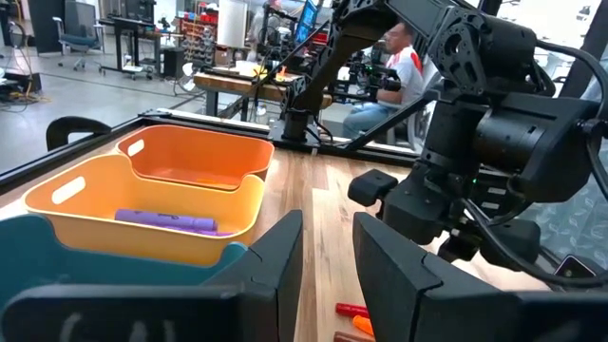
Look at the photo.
If the end effector travels 0.3 m straight along where it's pointed, does it stop short of the purple marker located at (191, 223)? (yes/no)
No.
Along the gripper frame's vertical axis, how far is the orange marker located at (359, 324) from where the gripper points? No need to be exact.
0.19 m down.
Determine whether the orange marker located at (359, 324) is positioned to the right of the gripper in the frame. (yes/no)
Yes.
